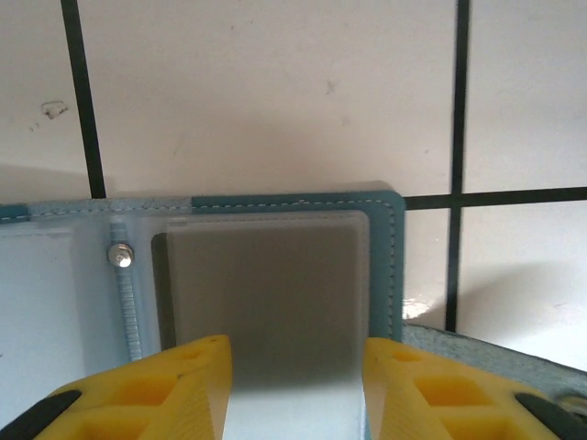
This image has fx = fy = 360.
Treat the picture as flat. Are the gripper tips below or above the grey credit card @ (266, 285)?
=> below
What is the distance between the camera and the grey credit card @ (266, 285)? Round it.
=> about 10 cm
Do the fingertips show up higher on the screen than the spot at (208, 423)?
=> yes
